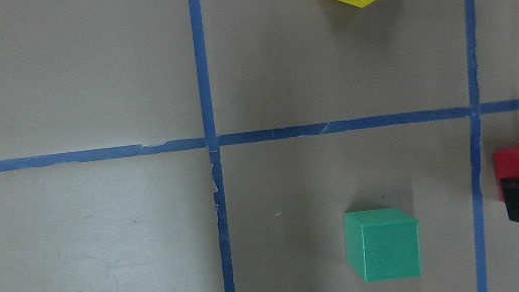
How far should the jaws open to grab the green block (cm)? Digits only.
6.4
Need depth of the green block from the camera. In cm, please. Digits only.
39.4
